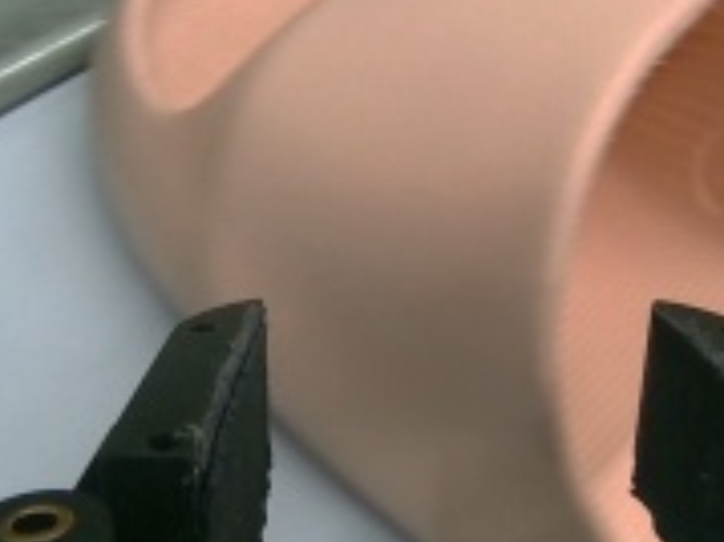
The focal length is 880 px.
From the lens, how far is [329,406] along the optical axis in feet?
0.52

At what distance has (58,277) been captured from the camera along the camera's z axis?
194mm

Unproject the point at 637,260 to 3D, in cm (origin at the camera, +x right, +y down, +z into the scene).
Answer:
(6.0, -0.2, 19.1)

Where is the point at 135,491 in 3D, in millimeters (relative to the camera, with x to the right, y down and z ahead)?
(-18, 18, 71)

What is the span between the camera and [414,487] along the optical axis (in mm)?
154

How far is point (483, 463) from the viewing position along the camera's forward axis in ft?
0.46

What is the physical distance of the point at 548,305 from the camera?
0.12 metres

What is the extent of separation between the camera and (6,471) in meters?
0.17

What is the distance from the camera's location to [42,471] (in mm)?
167

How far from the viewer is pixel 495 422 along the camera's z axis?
136 mm

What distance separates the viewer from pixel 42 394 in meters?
0.18
